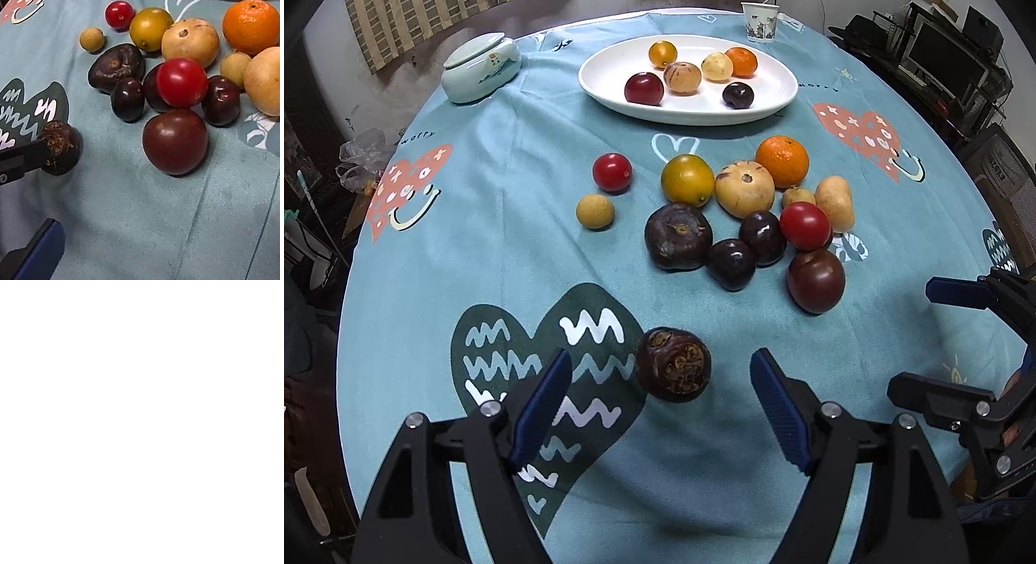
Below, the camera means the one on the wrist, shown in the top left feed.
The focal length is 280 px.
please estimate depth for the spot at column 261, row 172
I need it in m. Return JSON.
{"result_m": 0.153}
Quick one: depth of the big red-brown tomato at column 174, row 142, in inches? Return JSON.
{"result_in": 5.9}
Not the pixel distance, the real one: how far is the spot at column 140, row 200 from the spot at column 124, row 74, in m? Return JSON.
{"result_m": 0.099}
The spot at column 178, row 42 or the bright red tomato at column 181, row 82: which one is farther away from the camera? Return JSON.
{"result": "spot at column 178, row 42"}
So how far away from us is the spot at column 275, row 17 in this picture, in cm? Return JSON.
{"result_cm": 16.5}
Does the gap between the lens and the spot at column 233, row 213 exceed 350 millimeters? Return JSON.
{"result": false}
